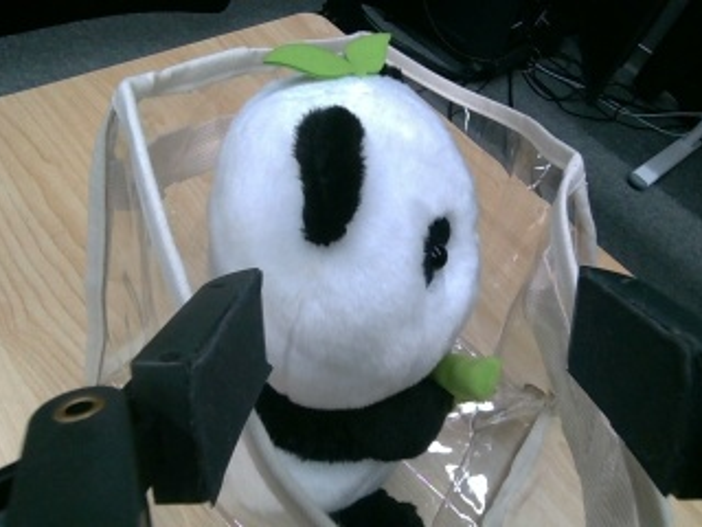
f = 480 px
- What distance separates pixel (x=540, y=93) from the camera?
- about 66.9 in
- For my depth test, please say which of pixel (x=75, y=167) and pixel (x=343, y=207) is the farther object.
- pixel (x=75, y=167)
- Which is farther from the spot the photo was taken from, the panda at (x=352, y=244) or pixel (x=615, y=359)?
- the panda at (x=352, y=244)
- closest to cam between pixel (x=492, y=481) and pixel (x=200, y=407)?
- pixel (x=200, y=407)
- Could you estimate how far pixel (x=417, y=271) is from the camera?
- about 6.2 in
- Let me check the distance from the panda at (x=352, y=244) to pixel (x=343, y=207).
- about 0.5 in
